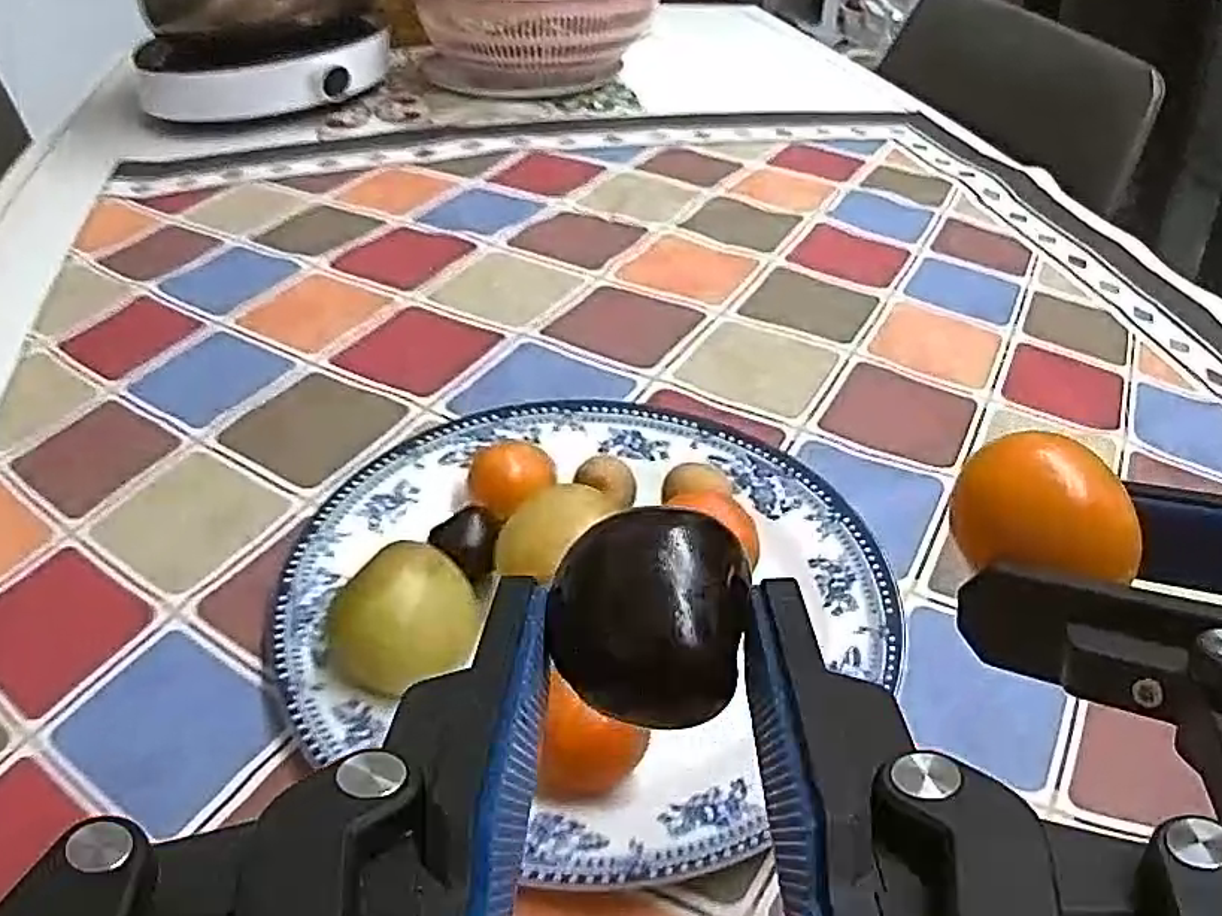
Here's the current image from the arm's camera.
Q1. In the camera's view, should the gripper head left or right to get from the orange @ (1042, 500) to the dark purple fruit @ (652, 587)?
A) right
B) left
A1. B

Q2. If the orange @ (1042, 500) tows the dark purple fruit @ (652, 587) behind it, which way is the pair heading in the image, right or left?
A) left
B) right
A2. B

